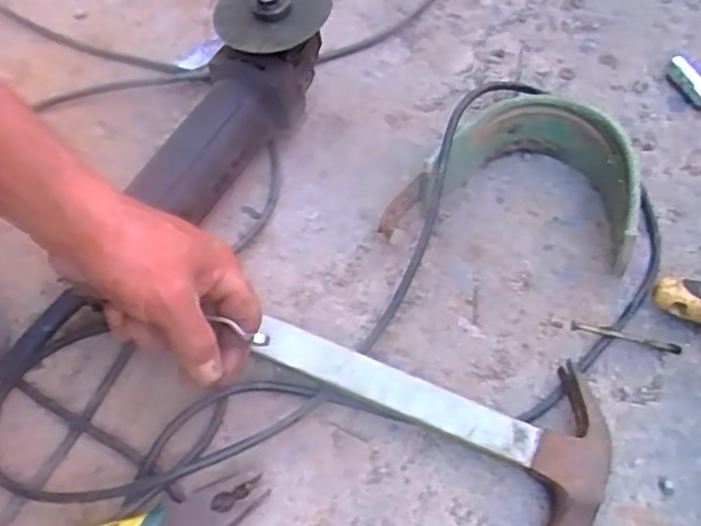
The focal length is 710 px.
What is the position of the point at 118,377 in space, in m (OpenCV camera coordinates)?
(-0.164, 0.081, 0.506)

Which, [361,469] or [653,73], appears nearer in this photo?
[361,469]

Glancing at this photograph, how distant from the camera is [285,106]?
1.854ft

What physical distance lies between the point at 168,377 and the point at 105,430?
5.5 cm

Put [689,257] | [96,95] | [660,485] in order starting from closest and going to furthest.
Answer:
[660,485]
[689,257]
[96,95]

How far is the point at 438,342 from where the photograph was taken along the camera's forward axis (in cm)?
52.0

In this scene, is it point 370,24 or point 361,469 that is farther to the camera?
point 370,24

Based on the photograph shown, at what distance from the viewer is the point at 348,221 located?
56.5 centimetres

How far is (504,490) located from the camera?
47.0cm

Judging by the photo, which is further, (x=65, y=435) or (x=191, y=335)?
(x=65, y=435)

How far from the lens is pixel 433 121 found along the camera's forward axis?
628mm

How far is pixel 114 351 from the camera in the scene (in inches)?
19.91

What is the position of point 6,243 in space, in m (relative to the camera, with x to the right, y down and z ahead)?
(-0.268, -0.015, 0.555)

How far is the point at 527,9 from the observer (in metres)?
0.700

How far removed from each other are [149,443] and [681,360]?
0.381 meters

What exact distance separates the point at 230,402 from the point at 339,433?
0.258 feet

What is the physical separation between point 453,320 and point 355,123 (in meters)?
0.204

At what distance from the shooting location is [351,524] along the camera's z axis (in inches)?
17.93

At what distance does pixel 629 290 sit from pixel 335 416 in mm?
247

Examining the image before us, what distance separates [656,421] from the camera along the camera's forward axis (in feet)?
1.635

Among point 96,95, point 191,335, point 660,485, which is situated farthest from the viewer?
point 96,95

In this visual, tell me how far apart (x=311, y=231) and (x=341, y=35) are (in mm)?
218

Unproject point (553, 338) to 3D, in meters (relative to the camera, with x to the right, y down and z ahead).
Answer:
(0.149, 0.055, 0.523)
